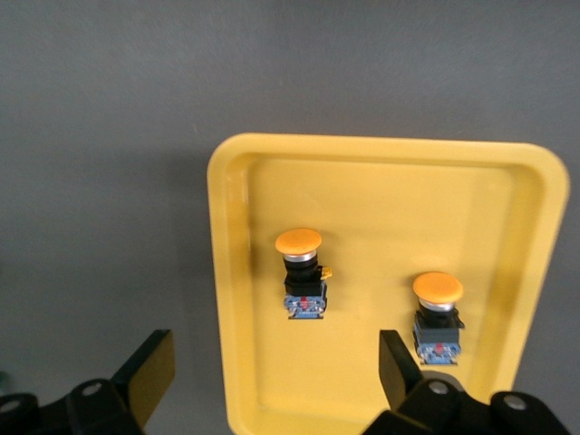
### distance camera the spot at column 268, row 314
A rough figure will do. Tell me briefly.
I'd estimate 35 centimetres.

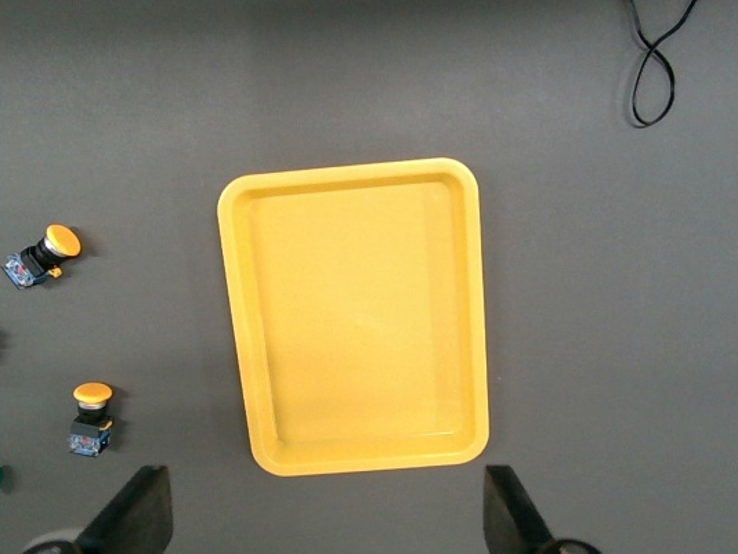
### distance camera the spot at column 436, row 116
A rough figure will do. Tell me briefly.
I'd estimate 56 centimetres.

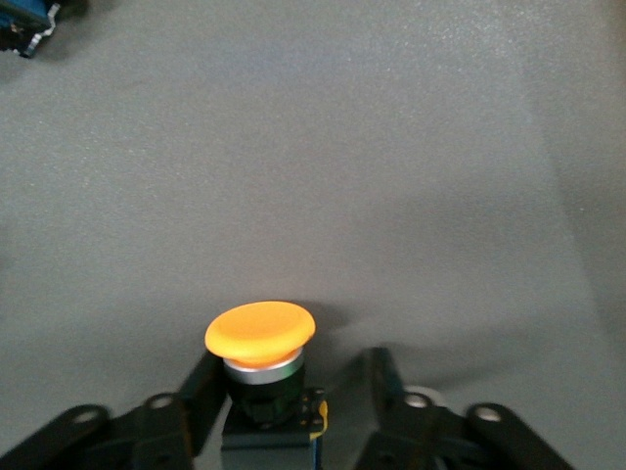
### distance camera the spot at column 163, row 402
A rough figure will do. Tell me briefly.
I'd estimate 11 centimetres.

